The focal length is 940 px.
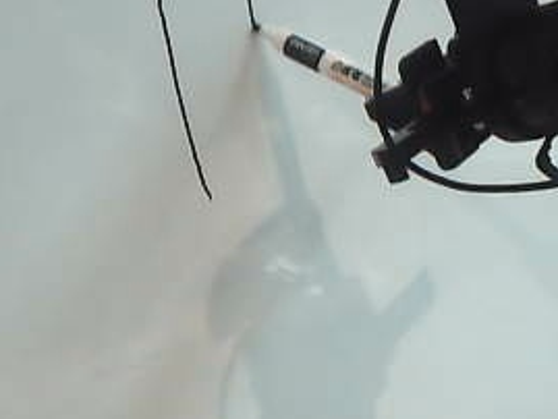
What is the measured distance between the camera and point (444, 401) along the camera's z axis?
68.3 centimetres

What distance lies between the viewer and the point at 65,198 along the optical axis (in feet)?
1.83

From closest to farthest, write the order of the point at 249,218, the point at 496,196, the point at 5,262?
the point at 5,262
the point at 249,218
the point at 496,196

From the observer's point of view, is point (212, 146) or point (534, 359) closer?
point (212, 146)

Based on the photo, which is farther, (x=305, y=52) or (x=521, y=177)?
(x=521, y=177)

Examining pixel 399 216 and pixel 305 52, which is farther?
pixel 399 216

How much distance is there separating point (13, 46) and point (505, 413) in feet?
1.42

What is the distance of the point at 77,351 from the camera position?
1.867 feet

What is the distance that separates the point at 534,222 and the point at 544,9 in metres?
0.30

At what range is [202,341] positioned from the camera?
0.60 m

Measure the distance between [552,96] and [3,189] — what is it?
0.30 m

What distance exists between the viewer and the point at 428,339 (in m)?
0.67

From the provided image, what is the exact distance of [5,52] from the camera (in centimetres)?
53.8

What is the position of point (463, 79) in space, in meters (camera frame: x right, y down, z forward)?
(0.088, -0.062, 0.451)

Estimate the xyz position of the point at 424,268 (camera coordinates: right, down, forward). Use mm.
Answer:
(103, 41, 662)

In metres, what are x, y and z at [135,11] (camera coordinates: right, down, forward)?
(-0.080, -0.111, 0.564)

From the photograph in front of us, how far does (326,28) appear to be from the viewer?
613 mm

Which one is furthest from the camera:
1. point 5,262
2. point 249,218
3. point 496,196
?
point 496,196

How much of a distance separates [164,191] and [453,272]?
0.726 feet

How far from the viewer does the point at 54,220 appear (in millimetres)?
557

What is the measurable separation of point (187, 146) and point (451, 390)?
0.27 meters

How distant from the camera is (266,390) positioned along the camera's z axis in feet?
2.04

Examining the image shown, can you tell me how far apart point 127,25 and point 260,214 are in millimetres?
136
